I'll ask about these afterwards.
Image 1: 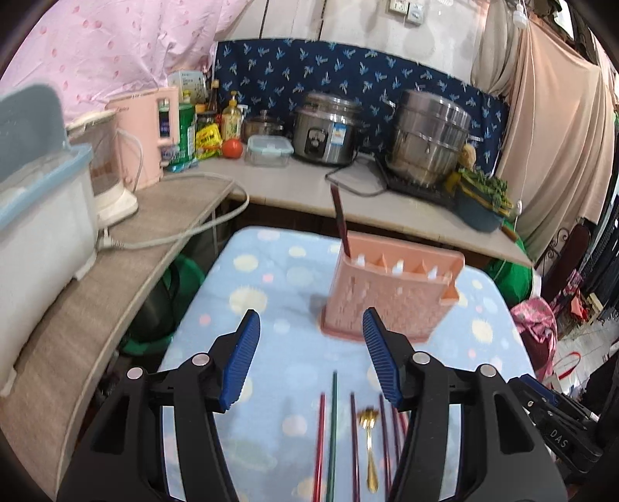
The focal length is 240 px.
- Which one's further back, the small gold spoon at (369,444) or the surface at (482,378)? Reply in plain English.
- The more distant is the small gold spoon at (369,444).
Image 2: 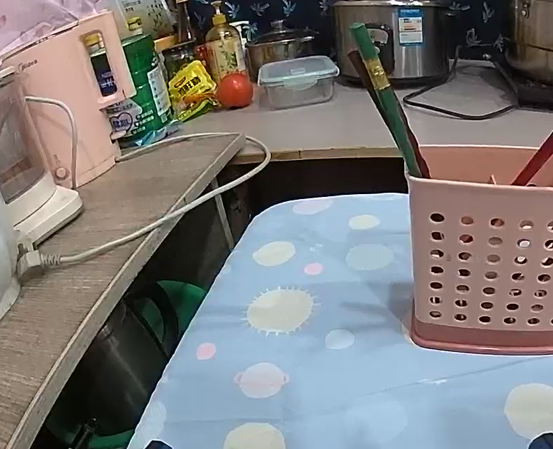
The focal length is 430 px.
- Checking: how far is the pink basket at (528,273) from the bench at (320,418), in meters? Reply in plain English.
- I get 0.177 metres.
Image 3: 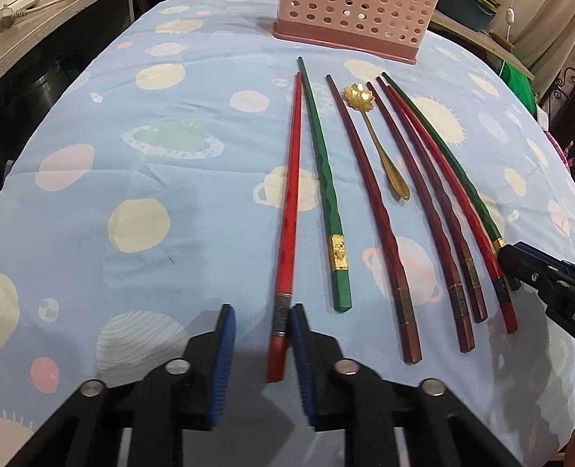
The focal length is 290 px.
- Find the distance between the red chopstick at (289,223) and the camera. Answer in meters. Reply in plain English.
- The camera is 0.152 metres from the red chopstick at (289,223).
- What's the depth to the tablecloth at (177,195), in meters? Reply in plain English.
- Close to 0.152 metres.
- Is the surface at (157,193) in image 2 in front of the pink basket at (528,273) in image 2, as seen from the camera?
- No
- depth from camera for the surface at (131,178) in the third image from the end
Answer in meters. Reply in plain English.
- Depth: 0.432 metres.
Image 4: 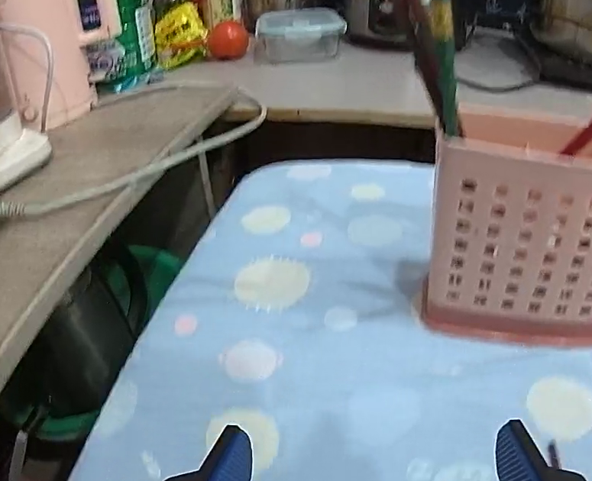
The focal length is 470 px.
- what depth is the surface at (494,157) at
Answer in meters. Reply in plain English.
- It's about 0.233 metres away.
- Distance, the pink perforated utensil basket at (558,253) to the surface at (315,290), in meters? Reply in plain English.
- They're about 0.185 metres apart.
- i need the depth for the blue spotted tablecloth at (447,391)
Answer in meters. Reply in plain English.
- The camera is 0.275 metres from the blue spotted tablecloth at (447,391).
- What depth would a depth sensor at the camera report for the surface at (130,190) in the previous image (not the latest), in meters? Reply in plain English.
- Looks like 0.149 metres.
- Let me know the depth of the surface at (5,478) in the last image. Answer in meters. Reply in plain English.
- 0.425 metres.
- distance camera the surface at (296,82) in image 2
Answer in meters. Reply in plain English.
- Estimated at 0.768 metres.
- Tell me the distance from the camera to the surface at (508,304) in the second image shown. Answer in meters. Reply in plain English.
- Somewhere near 0.270 metres.
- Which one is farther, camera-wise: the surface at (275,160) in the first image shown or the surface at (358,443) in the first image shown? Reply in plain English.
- Farther: the surface at (275,160) in the first image shown
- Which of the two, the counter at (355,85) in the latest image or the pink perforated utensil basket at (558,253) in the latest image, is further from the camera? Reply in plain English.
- The counter, I'd say.
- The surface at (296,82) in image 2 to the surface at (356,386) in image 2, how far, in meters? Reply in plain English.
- My estimate is 0.608 metres.
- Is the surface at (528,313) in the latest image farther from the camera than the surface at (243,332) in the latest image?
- No
